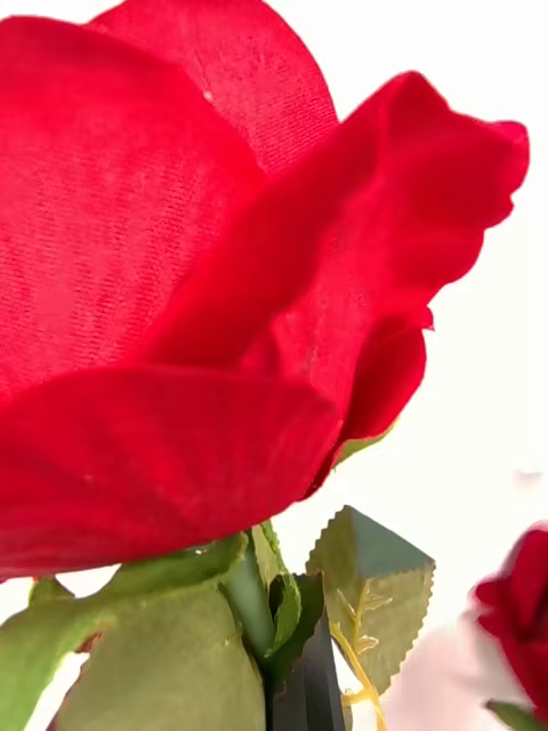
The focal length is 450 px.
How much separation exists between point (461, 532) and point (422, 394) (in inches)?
2.16

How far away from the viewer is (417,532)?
0.163 meters

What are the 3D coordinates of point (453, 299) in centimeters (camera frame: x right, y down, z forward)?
(6.8, -2.5, 16.6)

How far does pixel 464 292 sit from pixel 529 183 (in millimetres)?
52

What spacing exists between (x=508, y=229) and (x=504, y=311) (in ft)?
0.104

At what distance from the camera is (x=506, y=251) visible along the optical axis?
0.561 ft

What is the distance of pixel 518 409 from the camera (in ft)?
0.565

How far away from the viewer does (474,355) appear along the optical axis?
6.61 inches

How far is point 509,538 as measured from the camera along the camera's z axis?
0.563ft

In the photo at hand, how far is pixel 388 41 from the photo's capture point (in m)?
0.161

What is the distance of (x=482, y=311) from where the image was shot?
0.554 feet

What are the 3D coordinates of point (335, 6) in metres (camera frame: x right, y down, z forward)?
(0.022, -0.127, 0.156)

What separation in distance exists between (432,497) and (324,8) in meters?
0.179

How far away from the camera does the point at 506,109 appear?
0.171 m

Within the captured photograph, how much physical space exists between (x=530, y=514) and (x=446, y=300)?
0.090 meters

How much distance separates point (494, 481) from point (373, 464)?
51 mm

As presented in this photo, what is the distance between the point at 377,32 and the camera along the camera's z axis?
0.524ft

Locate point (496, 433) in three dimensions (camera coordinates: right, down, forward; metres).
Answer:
(0.086, 0.026, 0.170)
